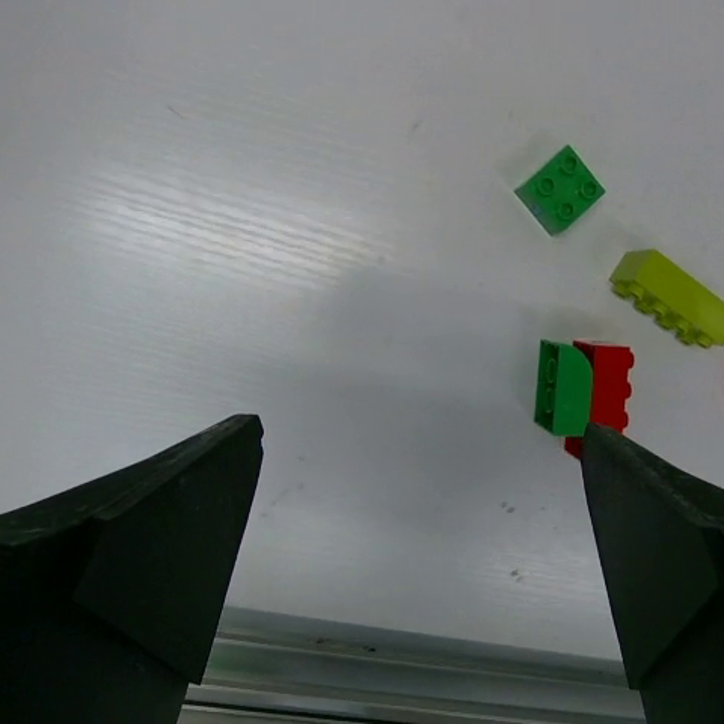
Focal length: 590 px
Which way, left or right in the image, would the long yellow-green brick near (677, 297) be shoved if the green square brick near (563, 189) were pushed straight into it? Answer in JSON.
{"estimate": "right"}
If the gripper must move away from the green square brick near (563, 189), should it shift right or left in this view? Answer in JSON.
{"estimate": "left"}
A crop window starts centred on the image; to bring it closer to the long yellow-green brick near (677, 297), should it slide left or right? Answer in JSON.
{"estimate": "right"}
